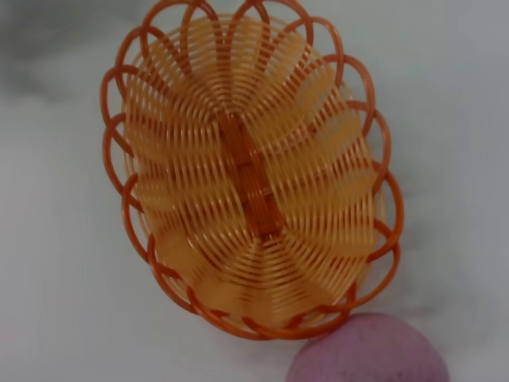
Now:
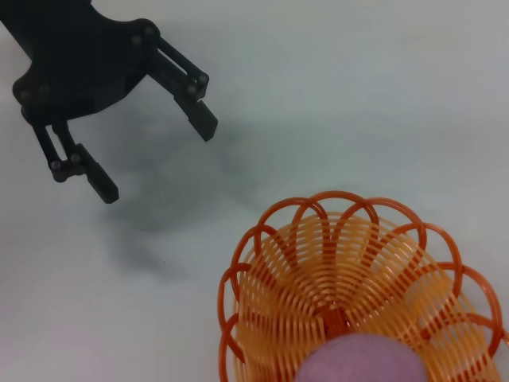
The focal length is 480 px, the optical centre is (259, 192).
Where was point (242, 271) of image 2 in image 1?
[130, 74]
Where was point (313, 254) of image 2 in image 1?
[208, 61]
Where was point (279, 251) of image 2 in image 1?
[170, 56]
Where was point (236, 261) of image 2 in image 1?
[121, 61]
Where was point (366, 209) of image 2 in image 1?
[256, 8]
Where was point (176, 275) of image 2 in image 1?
[69, 91]
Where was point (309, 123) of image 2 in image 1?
out of view
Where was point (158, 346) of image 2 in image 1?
[54, 157]
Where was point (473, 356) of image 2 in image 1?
[350, 140]
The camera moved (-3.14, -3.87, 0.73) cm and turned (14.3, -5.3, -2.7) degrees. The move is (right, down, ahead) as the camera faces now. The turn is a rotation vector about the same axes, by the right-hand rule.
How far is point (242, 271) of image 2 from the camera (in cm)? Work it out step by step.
Match in image 1: (130, 74)
Lens distortion: small
With the camera's turn undone = (130, 74) rotated by (-14.3, 5.3, 2.7) degrees = (182, 193)
Disparity in y = 193 - 271 = -78 px
Pixels from centre = 193 - 192 = 1 px
Depth = (focal length × move down - pixels from centre × move ahead) / disparity = (480 × (-3.87) - 1 × 0.73) / (-78) = (-1857.6 - 0.73) / (-78) = -1858.33 / (-78) = 23.8 cm
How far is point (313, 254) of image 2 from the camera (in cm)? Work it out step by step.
Match in image 1: (208, 61)
Lens distortion: small
With the camera's turn undone = (208, 61) rotated by (-14.3, 5.3, 2.7) degrees = (257, 183)
Disparity in y = 183 - 254 = -71 px
Pixels from centre = 183 - 192 = -9 px
Depth = (focal length × move down - pixels from centre × move ahead) / disparity = (480 × (-3.87) - (-9) × 0.73) / (-71) = (-1857.6 - (-6.57)) / (-71) = -1851.03 / (-71) = 26.1 cm
